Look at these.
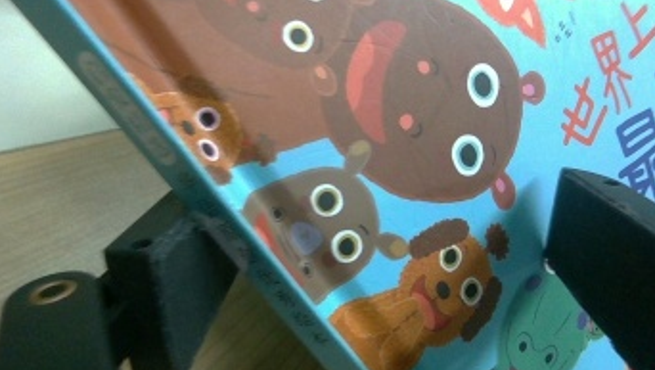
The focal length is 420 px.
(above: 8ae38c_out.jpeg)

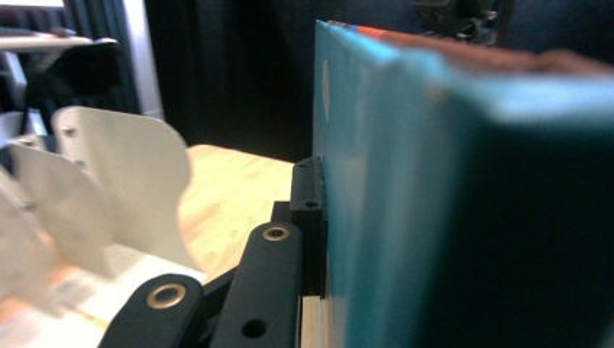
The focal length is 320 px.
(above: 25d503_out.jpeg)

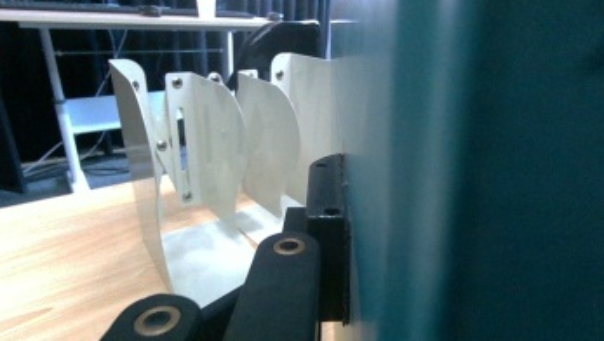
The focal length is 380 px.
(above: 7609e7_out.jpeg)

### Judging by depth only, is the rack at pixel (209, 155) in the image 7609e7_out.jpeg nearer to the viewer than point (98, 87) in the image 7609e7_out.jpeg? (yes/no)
Yes

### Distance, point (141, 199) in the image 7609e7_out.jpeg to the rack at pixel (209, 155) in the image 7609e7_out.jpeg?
Straight line: 7.8 centimeters.

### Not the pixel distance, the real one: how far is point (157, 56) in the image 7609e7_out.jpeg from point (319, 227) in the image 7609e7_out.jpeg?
They're about 202.7 centimeters apart.

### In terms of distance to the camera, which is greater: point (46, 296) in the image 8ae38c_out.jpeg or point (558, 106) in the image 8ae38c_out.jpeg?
Point (558, 106) in the image 8ae38c_out.jpeg, I'd say.

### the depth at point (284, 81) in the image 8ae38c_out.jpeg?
It's about 8.7 centimeters away.

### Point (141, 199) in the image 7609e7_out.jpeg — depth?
It's 32.2 centimeters away.

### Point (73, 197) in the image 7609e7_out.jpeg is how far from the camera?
45.2 centimeters.

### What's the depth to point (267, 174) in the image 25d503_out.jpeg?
About 56.8 centimeters from the camera.

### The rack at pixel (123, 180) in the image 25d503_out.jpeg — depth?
Roughly 33.2 centimeters.

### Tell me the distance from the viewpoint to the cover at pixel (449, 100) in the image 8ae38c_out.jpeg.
It's about 10.0 centimeters away.

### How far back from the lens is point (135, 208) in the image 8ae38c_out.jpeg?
17.0 centimeters, roughly.

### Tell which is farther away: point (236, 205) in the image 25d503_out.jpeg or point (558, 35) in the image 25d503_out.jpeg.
Point (558, 35) in the image 25d503_out.jpeg is more distant.

